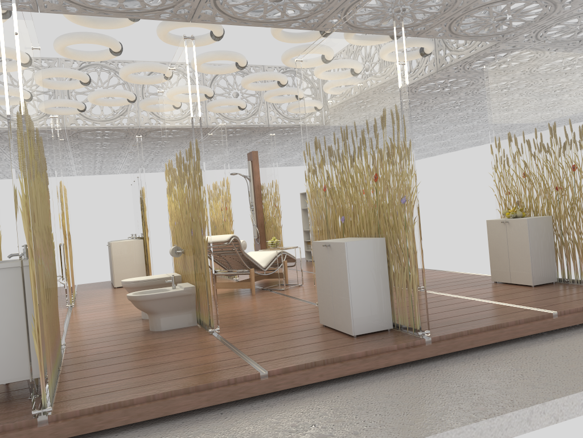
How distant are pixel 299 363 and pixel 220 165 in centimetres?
568

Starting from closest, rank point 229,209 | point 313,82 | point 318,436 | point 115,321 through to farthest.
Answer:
1. point 318,436
2. point 313,82
3. point 115,321
4. point 229,209

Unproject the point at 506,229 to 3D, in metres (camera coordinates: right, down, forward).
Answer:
(2.38, 0.12, 5.60)

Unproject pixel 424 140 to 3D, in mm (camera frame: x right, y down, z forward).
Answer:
(3722, -2192, 14136)

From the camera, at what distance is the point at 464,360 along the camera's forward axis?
3.58 metres

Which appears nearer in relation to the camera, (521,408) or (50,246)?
(521,408)

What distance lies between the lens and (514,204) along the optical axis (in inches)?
234

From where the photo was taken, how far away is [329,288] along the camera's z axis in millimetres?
4121

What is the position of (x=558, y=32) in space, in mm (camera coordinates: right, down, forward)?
(3063, -2137, 5786)

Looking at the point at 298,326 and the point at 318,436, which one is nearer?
the point at 318,436

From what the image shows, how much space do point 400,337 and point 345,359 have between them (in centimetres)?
56

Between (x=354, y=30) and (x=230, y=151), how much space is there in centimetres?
922

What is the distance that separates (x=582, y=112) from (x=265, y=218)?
650cm

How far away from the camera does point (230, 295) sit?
670cm

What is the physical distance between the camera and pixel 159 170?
51.6 ft

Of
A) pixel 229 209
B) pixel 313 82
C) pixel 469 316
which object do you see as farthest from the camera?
pixel 229 209

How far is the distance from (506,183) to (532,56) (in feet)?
4.74

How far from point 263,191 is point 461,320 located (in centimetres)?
677

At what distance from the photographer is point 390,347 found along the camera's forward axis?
3507 mm

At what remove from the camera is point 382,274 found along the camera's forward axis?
393 centimetres

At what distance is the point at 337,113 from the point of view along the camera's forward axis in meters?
4.53

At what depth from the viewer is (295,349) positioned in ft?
11.9

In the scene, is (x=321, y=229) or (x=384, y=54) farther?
(x=321, y=229)
